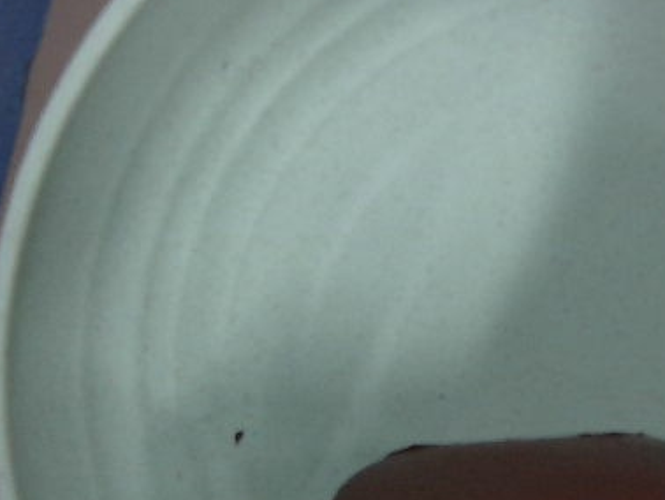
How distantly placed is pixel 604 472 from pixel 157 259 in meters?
0.08

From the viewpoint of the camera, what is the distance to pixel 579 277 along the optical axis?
13.9 cm

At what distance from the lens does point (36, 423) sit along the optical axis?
0.13 metres

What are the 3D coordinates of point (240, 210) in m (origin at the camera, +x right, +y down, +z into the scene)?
(-0.015, -0.007, 0.139)

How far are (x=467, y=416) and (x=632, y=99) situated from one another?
0.06 m

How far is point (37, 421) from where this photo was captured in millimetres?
133

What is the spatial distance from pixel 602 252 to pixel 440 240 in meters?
0.03

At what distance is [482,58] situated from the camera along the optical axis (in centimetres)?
13.2

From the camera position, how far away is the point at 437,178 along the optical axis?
13.7 cm

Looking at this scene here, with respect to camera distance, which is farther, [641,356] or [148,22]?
[641,356]

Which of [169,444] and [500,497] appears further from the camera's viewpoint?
[169,444]

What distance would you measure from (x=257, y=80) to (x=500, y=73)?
0.04 m

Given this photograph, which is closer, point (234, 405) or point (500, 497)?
point (500, 497)

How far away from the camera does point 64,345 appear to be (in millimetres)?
134

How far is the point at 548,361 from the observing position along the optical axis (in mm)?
142

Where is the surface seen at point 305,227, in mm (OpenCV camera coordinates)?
(-5, -4, 141)

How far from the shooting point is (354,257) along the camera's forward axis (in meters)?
0.14

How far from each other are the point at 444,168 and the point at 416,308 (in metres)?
0.03

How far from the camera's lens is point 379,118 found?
136 mm

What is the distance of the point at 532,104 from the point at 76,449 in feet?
0.31

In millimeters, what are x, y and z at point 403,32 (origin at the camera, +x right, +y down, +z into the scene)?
(12, -35, 131)
